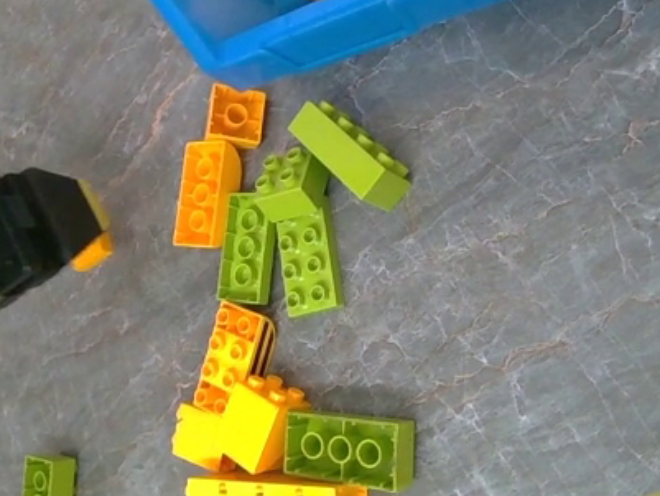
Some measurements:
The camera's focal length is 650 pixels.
distance from pixel (427, 327) to the green brick near (348, 450) is roughly 74 millimeters
The segment joining pixel (150, 107) and pixel (588, 58) has a length of 289 millimeters.
As the crow flies, pixel (28, 224) to pixel (578, 190) is 274 millimeters.
Pixel (249, 238) sits deeper in the scene than the green brick near (348, 450), by 53 millimeters.
